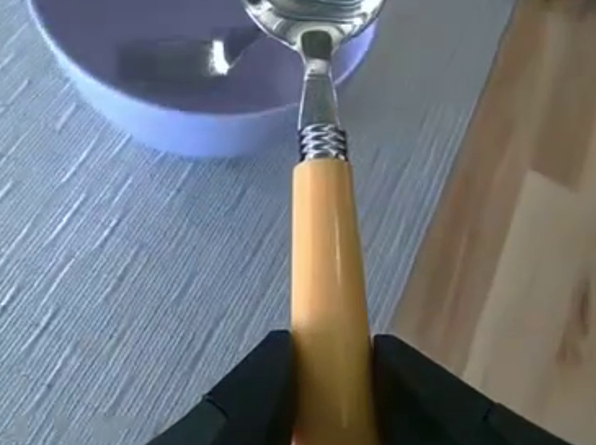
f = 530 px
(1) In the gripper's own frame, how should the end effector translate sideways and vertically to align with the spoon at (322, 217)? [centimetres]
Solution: 0.4 cm left / 2.9 cm up
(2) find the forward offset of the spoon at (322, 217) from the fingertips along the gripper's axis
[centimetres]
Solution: About 0.7 cm
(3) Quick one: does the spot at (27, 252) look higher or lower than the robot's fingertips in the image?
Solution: Higher
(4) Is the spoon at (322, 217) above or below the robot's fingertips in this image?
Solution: Above
